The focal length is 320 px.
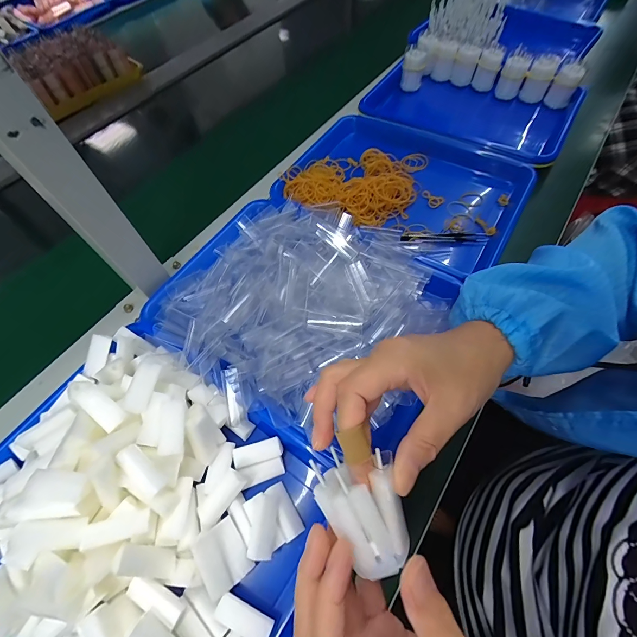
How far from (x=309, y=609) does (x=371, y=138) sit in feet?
2.00

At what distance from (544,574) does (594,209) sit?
97.0 centimetres

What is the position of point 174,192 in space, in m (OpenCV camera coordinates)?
(-0.808, -0.707, 1.817)

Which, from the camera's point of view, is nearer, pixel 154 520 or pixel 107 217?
pixel 154 520

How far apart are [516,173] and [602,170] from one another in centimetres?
55.2

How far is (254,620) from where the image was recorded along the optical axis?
9.92 inches

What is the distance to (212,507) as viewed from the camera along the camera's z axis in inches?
11.39

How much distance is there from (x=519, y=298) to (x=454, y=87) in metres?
0.61

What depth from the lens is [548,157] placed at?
0.48 meters

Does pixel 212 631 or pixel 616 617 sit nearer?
pixel 616 617

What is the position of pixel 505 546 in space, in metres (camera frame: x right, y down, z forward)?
(0.183, 0.222, 0.315)

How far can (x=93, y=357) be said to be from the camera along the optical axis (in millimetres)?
346

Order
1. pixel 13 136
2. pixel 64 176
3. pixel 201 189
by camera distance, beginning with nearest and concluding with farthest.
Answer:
1. pixel 13 136
2. pixel 64 176
3. pixel 201 189

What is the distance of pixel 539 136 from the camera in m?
0.61

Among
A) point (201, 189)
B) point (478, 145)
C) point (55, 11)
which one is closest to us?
point (478, 145)

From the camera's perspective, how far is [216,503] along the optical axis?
0.29m

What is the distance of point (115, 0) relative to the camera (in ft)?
3.02

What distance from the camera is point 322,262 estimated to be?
0.36 meters

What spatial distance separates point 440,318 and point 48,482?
1.230 ft

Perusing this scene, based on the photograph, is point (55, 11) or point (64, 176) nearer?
point (64, 176)

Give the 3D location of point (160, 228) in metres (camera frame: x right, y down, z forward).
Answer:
(-0.908, -0.520, 1.859)

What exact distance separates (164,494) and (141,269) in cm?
24.9

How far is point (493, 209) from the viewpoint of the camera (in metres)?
0.47
